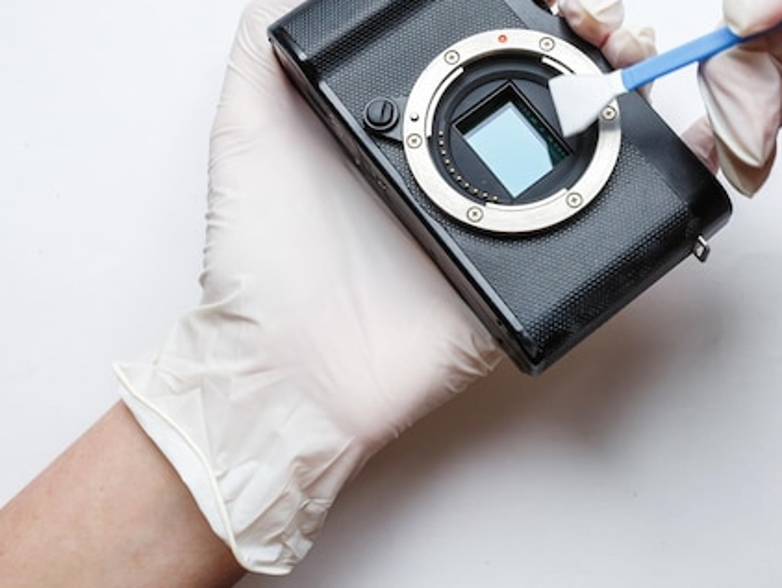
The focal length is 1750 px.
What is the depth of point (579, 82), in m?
0.487
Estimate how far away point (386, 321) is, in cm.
53.4
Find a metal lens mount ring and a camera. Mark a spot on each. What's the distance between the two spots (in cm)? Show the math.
Metal lens mount ring: pixel (484, 206), depth ≈ 48.4 cm
Camera: pixel (495, 138), depth ≈ 49.9 cm
Difference across the image ≈ 2.0 cm
Depth difference = 49.9 − 48.4 = 1.5 cm
Straight-line distance = √(difference across the image² + depth difference²) = √(2.0² + 1.5²) = 2.5 cm
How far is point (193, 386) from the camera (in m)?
0.518
